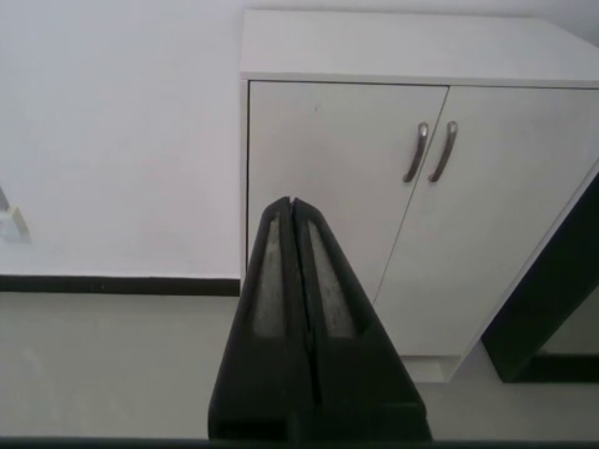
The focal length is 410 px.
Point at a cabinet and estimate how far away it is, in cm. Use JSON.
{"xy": [346, 162], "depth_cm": 55.0}
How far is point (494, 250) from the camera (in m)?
0.678
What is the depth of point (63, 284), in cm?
113.2
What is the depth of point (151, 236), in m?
1.023
